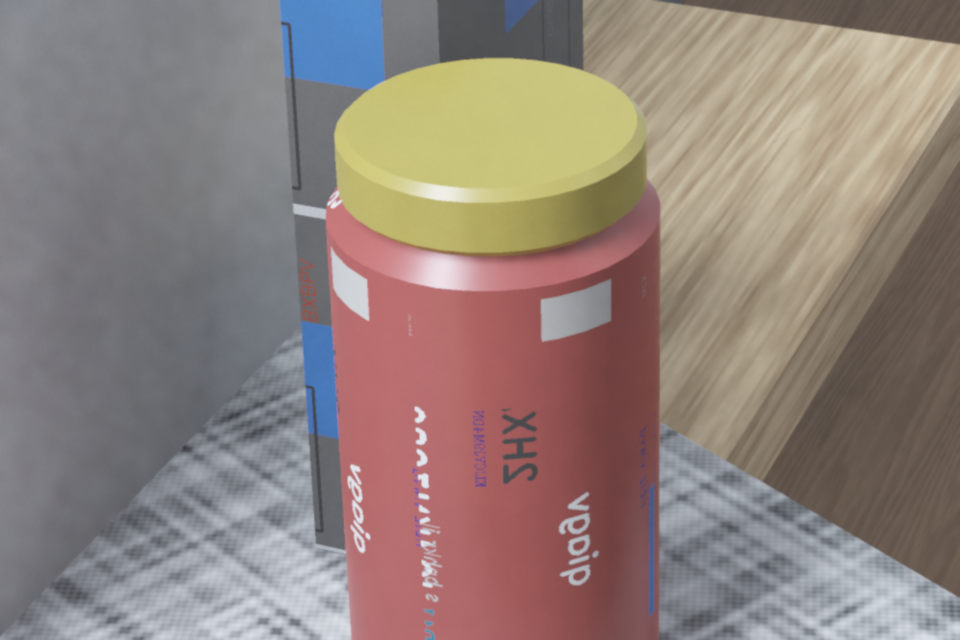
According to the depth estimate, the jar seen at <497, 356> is 23.2in from the camera.
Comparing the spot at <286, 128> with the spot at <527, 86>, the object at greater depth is the spot at <286, 128>.
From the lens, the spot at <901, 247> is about 35.2in away.
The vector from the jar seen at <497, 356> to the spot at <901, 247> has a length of 13.0in.
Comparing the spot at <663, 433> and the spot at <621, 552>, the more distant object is the spot at <663, 433>.
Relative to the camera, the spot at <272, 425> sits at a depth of 30.3in.
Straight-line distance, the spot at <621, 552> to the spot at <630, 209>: 3.1in.
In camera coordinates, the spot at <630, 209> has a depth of 23.4in.
